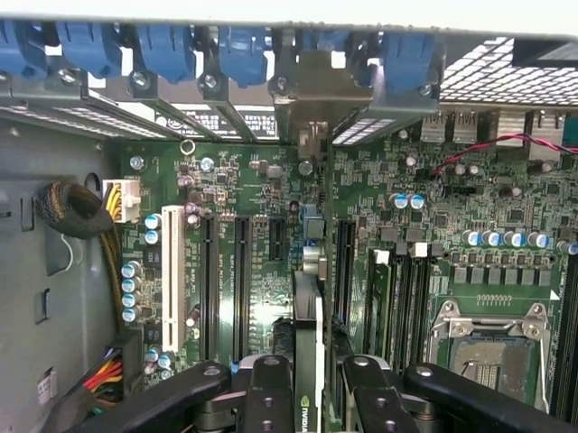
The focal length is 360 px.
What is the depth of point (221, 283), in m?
0.217
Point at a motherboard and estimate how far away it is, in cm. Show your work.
Location: (450, 266)
Opposite edges: (123, 249), (565, 275)
Size in the image = √((565 - 123)² + (275 - 249)²) = 443 px
Actual size ≈ 27.2 cm
Distance from the camera = focal length · actual size / size in the image = 360 · 27.2 / 443 = 22.1 cm
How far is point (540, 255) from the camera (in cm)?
21.6
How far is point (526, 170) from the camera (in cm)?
21.2
